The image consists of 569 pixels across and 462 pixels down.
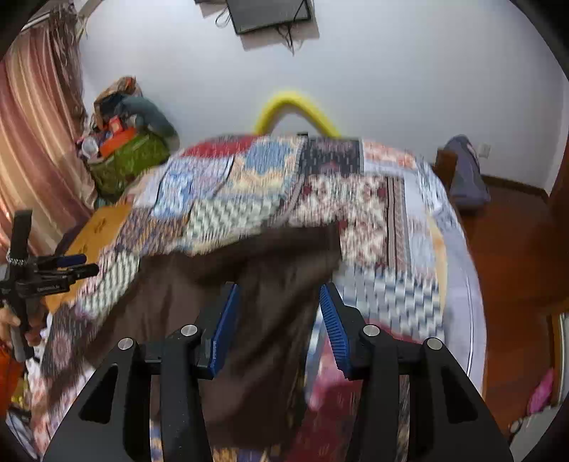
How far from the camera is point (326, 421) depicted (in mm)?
137

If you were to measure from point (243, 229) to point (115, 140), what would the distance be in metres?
1.363

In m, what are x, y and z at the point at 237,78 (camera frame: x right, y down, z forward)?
(-0.231, -0.912, 1.019)

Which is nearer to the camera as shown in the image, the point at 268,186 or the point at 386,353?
the point at 386,353

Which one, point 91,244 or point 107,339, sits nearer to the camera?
point 107,339

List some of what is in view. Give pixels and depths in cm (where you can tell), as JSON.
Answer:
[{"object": "dark screen", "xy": [270, 14]}, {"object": "patchwork quilt", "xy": [341, 198], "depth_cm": 39.7}, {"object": "wooden floor", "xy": [515, 255]}, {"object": "heaped green bag", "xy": [125, 157], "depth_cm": 113.6}]

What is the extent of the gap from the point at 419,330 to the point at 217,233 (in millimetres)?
363

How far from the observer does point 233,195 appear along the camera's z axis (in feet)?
1.559

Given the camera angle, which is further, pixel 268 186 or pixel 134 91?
pixel 134 91

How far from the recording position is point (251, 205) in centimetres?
43.3

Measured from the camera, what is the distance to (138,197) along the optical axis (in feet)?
1.972

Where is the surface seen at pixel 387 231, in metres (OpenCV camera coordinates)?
(0.180, -0.007, 0.330)

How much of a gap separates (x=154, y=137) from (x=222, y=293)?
67.06 inches

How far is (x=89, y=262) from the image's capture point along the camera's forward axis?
0.525 metres

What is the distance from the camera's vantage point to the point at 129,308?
26.4 cm

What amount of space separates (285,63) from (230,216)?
100.9 cm

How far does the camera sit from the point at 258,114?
1.182 meters

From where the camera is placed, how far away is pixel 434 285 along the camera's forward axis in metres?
0.252
